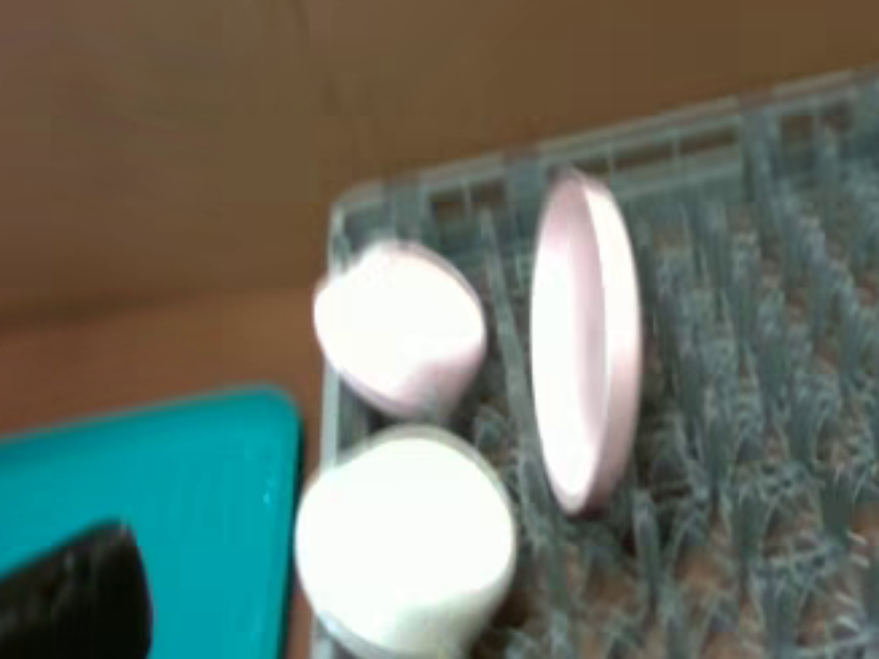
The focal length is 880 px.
width of the small white bowl located at (396, 310) (centimetres): 10.6
est. distance the small white bowl located at (396, 310) to the teal tray located at (181, 469) (centimetres): 22.6
